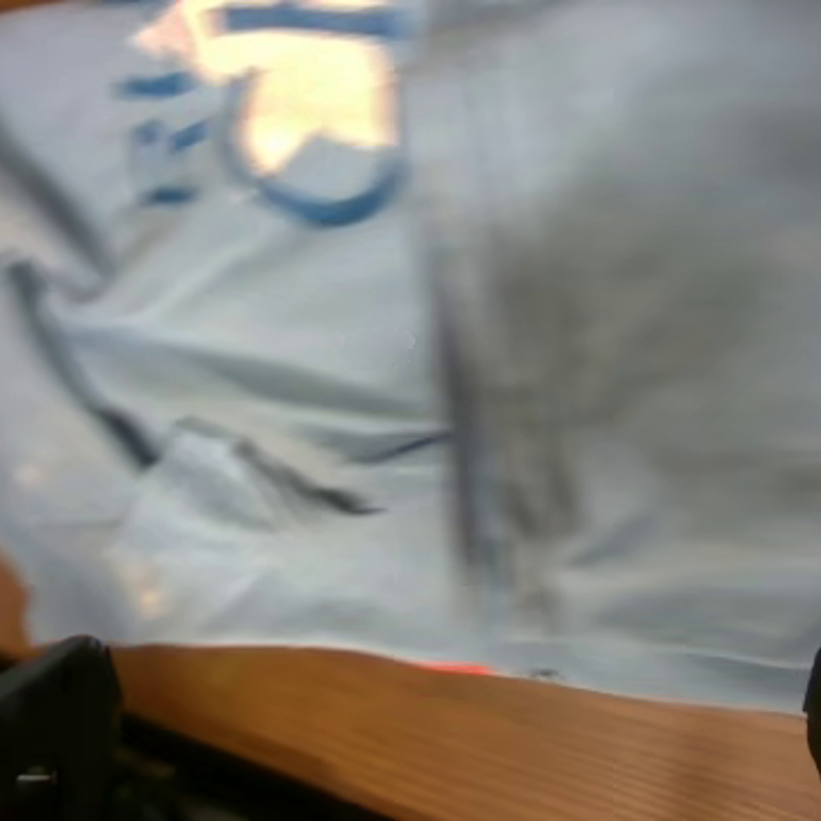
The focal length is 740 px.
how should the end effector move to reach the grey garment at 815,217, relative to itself Estimate: 80 millimeters right, 41 millimeters up and 98 millimeters forward.
